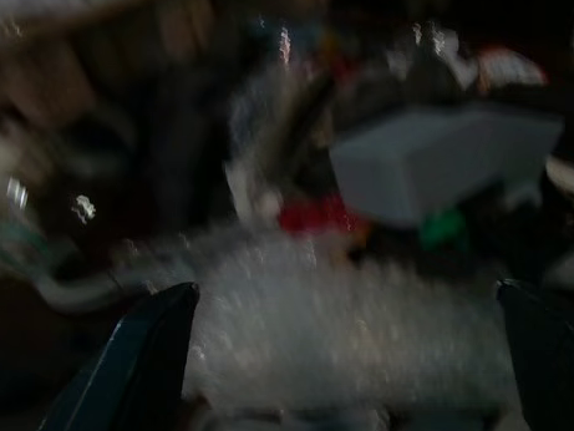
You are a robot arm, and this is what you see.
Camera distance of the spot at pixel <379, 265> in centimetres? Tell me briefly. Around 19.5 cm.
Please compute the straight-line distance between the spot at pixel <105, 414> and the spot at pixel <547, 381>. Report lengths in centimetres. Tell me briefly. roughly 7.2 cm
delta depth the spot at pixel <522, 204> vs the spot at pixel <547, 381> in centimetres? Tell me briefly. About 11.9 cm further away.
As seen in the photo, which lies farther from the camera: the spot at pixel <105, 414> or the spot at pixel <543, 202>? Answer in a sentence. The spot at pixel <543, 202> sits farther back.
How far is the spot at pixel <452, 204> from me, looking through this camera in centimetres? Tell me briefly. 17.4 cm.
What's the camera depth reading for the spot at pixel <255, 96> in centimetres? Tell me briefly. 26.8 cm from the camera.
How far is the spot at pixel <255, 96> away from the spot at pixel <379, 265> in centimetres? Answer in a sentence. I get 12.4 cm.
